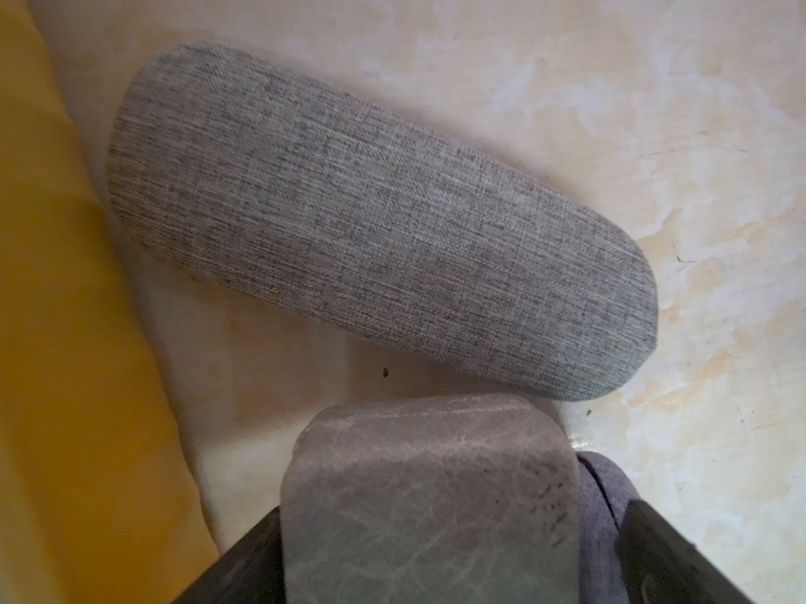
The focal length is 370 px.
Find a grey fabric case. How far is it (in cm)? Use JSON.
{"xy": [379, 229], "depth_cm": 9.4}
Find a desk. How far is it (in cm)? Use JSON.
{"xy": [780, 229], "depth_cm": 15.0}
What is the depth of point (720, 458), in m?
0.16
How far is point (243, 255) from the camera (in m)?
0.09
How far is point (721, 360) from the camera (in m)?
0.15
